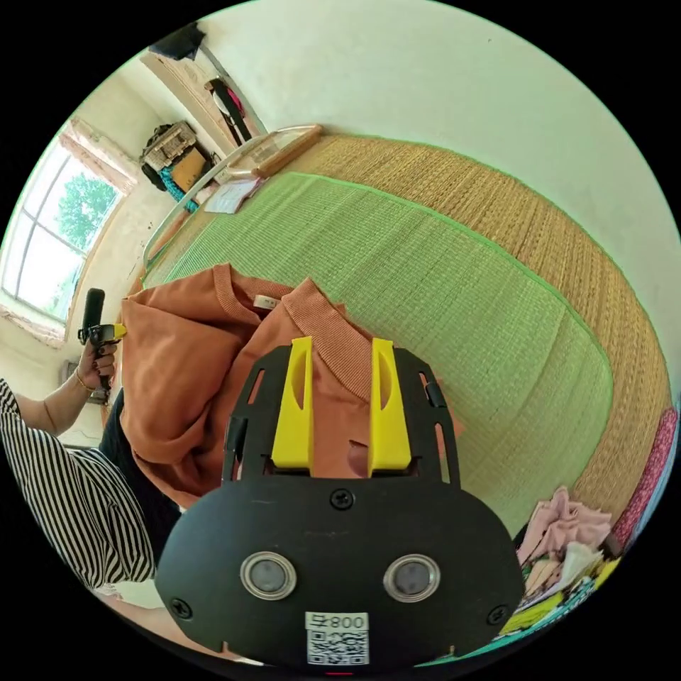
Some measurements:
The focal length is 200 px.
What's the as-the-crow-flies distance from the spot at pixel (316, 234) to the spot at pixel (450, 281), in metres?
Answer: That's roughly 0.310m.
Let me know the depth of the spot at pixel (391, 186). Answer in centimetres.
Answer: Around 40.4cm.
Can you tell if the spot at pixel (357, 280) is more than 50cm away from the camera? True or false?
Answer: False
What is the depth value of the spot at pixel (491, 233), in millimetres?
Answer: Maybe 305mm.
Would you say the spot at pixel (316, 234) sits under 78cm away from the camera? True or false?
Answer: True
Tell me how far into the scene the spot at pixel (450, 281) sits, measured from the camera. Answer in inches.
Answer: Looks like 12.3in.
